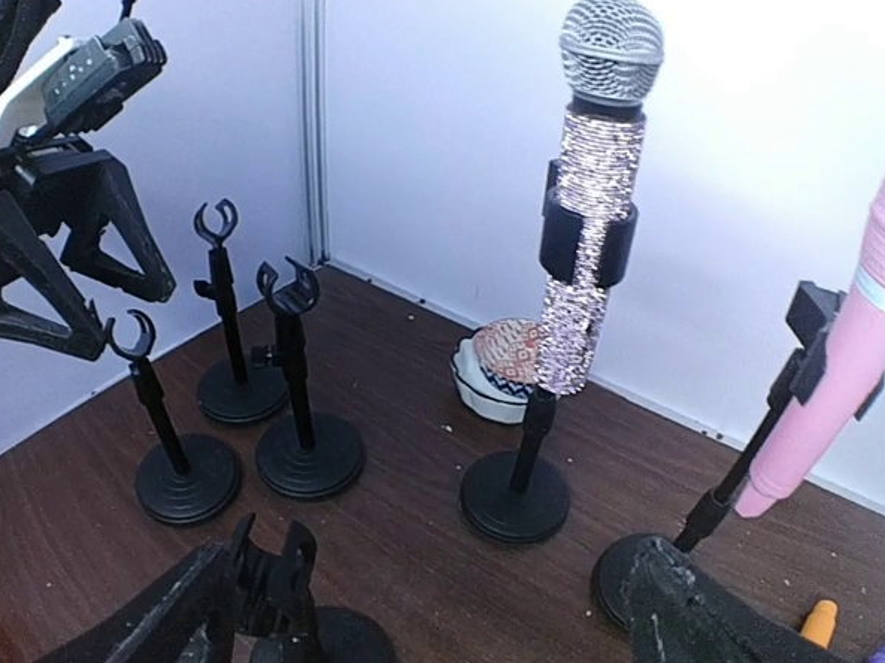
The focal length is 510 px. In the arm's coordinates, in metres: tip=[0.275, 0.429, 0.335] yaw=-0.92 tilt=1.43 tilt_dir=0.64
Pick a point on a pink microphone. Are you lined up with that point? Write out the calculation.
Pink microphone: at (833, 383)
Where the gripper would land if lowered straight down: below the image
Gap right in the image ≈ 0.184 m
Gap up in the image ≈ 0.078 m
Image right, in the arm's axes = (cos(yaw), sin(yaw)) = (cos(-0.92), sin(-0.92)) = (0.606, -0.796)
Image up, in the arm's axes = (-sin(yaw), cos(yaw)) = (0.796, 0.606)
Move = gap right × image right + gap up × image up = 0.184 × (0.606, -0.796) + 0.078 × (0.796, 0.606) = (0.174, -0.099) m
New position = tip + move = (0.275, 0.429) + (0.174, -0.099) = (0.449, 0.330) m
Length of the move = √(0.174² + (-0.099)²) = 0.200 m
Lined up (within 0.02 m)? 0.200 ≥ 0.02, so no
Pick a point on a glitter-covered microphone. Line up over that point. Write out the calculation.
Glitter-covered microphone: at (590, 232)
Where the gripper would land if lowered straight down: below the image
Gap right in the image ≈ 0.084 m
Gap up in the image ≈ 0.176 m
Image right, in the arm's axes = (cos(yaw), sin(yaw)) = (cos(-0.92), sin(-0.92)) = (0.606, -0.796)
Image up, in the arm's axes = (-sin(yaw), cos(yaw)) = (0.796, 0.606)
Move = gap right × image right + gap up × image up = 0.084 × (0.606, -0.796) + 0.176 × (0.796, 0.606) = (0.191, 0.040) m
New position = tip + move = (0.275, 0.429) + (0.191, 0.040) = (0.466, 0.469) m
Length of the move = √(0.191² + 0.040²) = 0.195 m
Lined up to begin with (within 0.02 m)? 0.195 ≥ 0.02, so no
